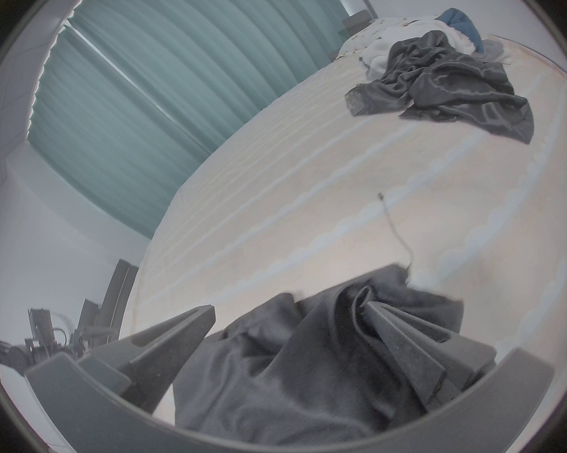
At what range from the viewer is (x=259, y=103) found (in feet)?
3.860

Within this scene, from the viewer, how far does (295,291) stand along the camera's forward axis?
0.494 ft

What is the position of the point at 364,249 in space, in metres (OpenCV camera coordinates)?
(0.070, 0.020, 0.132)

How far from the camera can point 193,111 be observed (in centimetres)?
111.4

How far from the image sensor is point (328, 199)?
188 mm

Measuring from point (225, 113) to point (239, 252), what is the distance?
1.446 meters

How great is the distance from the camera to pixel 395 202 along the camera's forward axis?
135 mm

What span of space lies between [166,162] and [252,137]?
52.73 inches

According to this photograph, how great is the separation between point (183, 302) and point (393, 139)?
42.4 cm

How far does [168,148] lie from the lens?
127.9cm

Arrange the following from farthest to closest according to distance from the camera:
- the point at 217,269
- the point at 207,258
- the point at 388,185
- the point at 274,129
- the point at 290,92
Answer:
the point at 290,92
the point at 274,129
the point at 207,258
the point at 217,269
the point at 388,185

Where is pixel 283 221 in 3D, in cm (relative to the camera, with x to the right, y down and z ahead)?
(0.1, -0.6, 21.4)

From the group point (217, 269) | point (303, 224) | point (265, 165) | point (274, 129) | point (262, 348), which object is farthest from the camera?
point (274, 129)

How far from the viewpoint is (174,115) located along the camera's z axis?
1094 mm

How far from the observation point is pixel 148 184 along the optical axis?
1.463m

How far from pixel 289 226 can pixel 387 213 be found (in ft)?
0.366

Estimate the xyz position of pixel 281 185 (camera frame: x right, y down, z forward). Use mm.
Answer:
(-3, -66, 264)

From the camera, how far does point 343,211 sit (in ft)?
0.544

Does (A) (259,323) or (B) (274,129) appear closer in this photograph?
(A) (259,323)

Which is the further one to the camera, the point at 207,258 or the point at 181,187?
the point at 181,187

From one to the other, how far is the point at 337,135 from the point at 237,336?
0.312m

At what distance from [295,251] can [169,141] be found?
5.647ft

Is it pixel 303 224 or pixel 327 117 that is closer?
pixel 303 224
